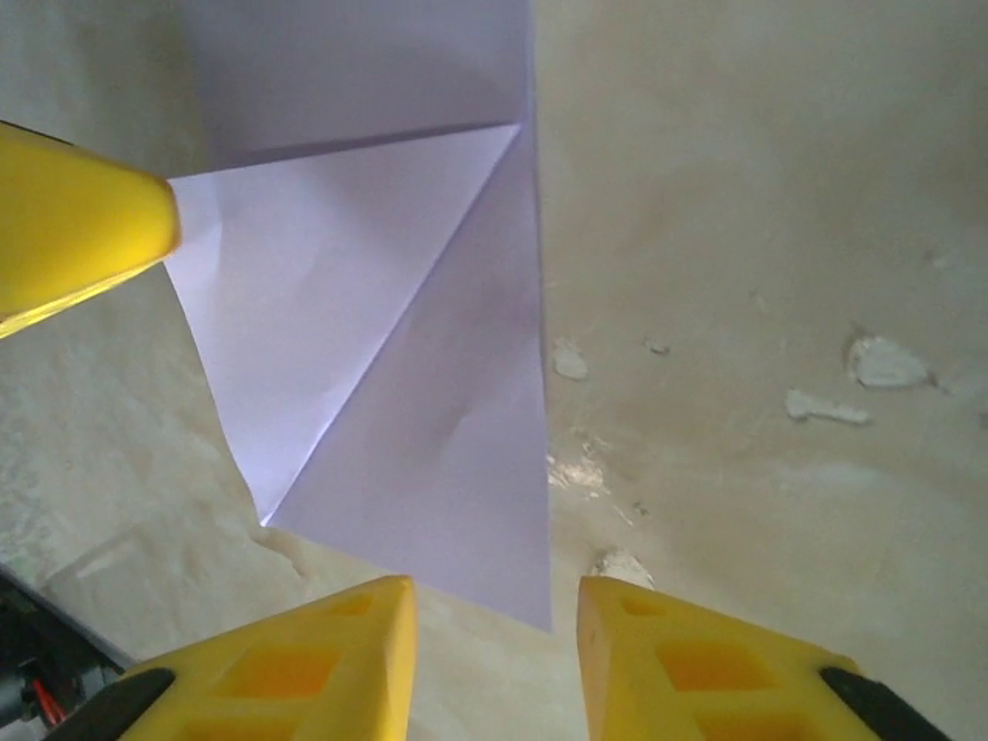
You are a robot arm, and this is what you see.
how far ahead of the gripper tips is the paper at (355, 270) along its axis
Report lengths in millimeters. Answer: About 62 millimeters.
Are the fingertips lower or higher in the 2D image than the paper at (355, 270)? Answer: The fingertips are lower in the 2D image.
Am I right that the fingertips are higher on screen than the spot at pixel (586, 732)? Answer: Yes.
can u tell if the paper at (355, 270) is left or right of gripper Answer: It's left for the paper at (355, 270).
